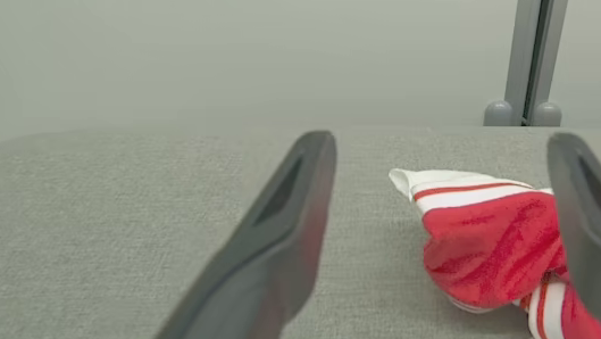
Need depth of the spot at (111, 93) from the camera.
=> 84.9 cm
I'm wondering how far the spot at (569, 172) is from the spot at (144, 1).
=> 74.8 cm
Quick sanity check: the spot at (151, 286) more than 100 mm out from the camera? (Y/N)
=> Y
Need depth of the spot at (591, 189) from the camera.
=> 8.0 cm
